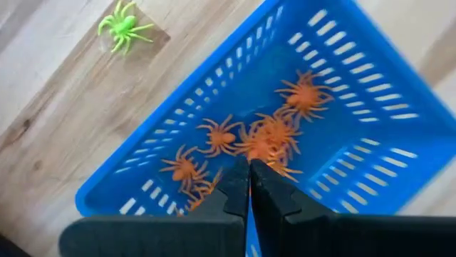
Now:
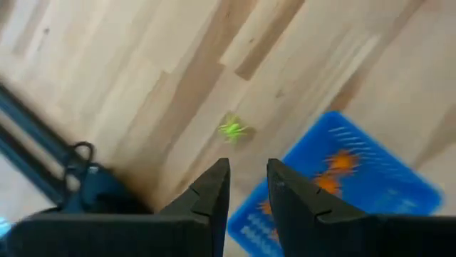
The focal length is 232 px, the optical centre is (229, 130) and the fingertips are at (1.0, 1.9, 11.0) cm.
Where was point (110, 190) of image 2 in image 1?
out of view
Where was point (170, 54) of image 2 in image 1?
out of view
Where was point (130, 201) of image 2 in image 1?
out of view
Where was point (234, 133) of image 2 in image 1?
[127, 35]
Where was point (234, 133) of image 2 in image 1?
[127, 34]
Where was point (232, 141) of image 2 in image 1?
[122, 51]
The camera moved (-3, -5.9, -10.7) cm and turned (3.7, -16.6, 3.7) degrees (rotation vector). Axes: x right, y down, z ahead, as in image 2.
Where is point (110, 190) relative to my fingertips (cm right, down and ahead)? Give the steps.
In image 1: out of view, so can't triangulate
Estimated depth ≈ 30.0 cm
Right of the camera ≈ -15.6 cm
Down from the camera ≈ 7.8 cm
From the fingertips = (right, down, depth) − fingertips = (-15.6, 7.8, 30.0) − (1.0, 1.9, 11.0) = (-16.6, 5.9, 19.0) cm
Between the fingers? no
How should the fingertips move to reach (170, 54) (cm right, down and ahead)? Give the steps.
In image 1: out of view, so can't triangulate
Estimated depth ≈ 29.2 cm
Right of the camera = (x − centre x) × depth / focal length = (170 − 229) × 29.2 / 232 = -7.4 cm
Down from the camera = (y − centre y) × depth / focal length = (54 − 130) × 29.2 / 232 = -9.6 cm
From the fingertips = (right, down, depth) − fingertips = (-7.4, -9.6, 29.2) − (1.0, 1.9, 11.0) = (-8.4, -11.5, 18.2) cm
Between the fingers? no
